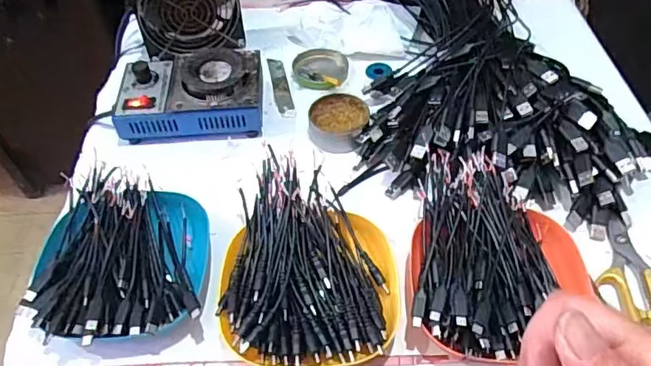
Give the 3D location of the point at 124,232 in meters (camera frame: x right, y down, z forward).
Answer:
(-0.171, 0.042, 0.454)

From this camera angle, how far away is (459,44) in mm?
560

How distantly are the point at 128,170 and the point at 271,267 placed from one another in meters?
0.167

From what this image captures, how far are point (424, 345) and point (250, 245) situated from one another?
0.526 feet

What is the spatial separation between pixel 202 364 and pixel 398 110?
11.39 inches

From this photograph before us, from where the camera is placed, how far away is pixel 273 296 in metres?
0.410

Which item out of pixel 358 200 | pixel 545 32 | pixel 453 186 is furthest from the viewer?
pixel 545 32

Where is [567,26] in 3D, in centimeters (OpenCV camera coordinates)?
(30.8, -20.0, 67.9)

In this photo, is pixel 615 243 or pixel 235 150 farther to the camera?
pixel 235 150

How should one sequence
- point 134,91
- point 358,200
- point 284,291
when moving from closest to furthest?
point 284,291 → point 358,200 → point 134,91

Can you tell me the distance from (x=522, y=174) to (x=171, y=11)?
1.383ft

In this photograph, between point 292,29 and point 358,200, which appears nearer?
point 358,200

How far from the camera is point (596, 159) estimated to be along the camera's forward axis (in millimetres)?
482

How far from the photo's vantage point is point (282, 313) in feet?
1.327

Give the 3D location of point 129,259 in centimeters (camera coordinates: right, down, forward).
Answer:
(-16.2, 6.3, 44.1)

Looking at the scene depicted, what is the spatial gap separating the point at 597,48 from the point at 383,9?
265mm

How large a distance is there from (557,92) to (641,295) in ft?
0.647

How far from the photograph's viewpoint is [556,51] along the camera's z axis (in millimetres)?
649

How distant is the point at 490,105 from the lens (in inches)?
19.71

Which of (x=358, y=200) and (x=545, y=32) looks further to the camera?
(x=545, y=32)

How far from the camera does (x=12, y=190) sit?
1.184 meters

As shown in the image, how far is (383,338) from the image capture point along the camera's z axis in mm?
387

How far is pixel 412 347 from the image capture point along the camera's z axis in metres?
0.417
